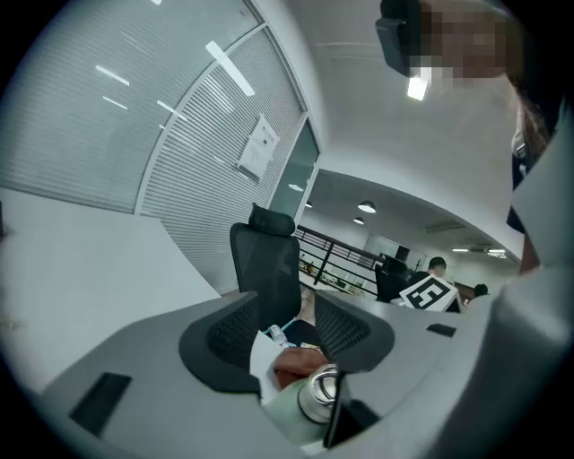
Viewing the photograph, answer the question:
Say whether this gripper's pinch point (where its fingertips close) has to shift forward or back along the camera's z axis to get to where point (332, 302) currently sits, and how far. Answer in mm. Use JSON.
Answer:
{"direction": "back", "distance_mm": 20}

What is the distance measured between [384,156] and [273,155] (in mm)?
2111

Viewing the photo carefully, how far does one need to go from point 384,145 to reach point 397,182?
2.524ft

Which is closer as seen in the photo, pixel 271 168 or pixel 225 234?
pixel 225 234

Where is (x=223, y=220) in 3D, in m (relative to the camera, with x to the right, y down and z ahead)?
(-0.496, -0.058, 1.044)

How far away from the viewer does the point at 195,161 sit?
68.5cm

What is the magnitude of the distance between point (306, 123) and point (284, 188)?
0.94 meters

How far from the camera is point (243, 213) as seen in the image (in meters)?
1.22

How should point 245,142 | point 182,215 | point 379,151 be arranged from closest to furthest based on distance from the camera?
point 182,215 < point 245,142 < point 379,151

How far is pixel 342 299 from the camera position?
8.8 cm

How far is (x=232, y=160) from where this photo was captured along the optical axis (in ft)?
2.96

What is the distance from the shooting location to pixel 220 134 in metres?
0.73

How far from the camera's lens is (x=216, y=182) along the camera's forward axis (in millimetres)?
866

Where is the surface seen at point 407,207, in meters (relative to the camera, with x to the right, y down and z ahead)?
(3.918, -0.632, 3.460)

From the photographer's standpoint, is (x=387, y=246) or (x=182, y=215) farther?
(x=387, y=246)

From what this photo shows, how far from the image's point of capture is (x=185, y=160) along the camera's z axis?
2.053 ft

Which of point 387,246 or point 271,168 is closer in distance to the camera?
point 271,168

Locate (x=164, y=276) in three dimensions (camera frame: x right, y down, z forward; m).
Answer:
(-0.311, 0.128, 0.271)

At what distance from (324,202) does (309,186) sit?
264.3 centimetres

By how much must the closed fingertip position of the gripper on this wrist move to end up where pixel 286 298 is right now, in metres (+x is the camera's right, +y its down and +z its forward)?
(0.001, 0.378, 0.649)

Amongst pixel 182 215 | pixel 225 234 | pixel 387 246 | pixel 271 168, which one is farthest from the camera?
pixel 387 246

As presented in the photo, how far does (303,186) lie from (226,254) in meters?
1.57

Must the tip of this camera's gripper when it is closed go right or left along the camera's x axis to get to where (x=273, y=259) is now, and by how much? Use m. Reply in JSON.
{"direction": "left", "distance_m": 0.072}

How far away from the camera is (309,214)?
5.25m

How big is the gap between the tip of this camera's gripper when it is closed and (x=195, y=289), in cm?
31.4

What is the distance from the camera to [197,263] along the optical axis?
3.124 feet

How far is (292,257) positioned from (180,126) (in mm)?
1028
